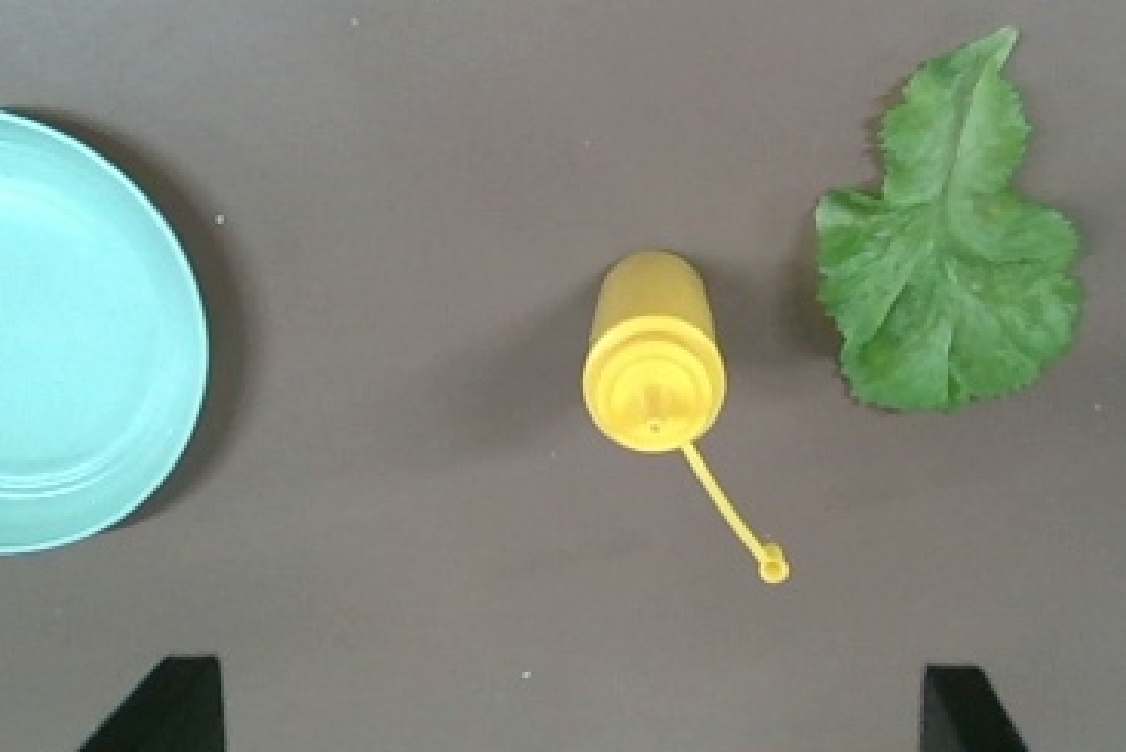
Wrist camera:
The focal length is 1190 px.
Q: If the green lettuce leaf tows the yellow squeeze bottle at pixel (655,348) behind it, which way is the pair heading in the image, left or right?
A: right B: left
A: A
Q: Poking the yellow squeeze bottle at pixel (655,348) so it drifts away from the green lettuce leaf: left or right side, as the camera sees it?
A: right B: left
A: A
